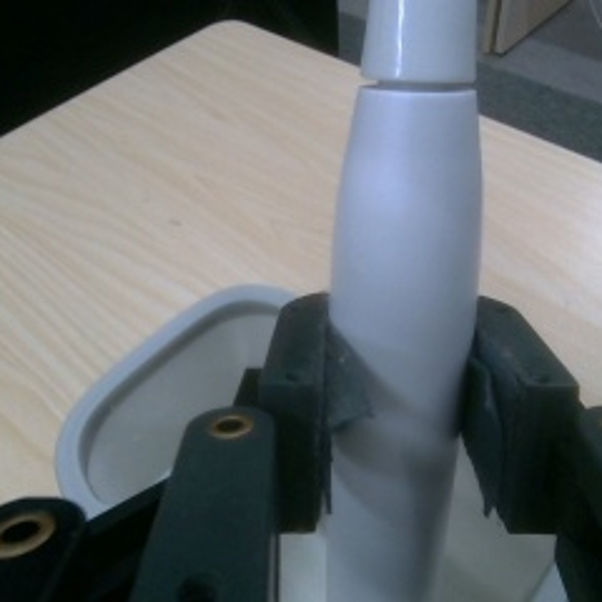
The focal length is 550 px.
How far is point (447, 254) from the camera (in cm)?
8.3
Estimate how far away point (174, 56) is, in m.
0.461
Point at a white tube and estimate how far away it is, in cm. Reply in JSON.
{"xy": [407, 206], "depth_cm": 8.0}
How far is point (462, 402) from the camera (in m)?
0.095
